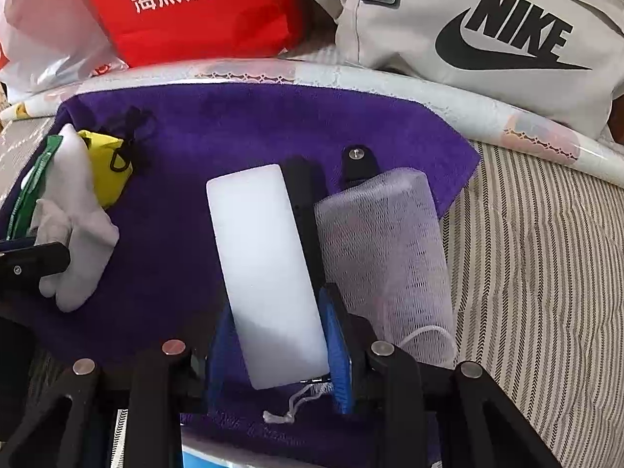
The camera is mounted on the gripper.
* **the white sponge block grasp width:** 0.030 metres.
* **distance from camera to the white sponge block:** 0.113 metres.
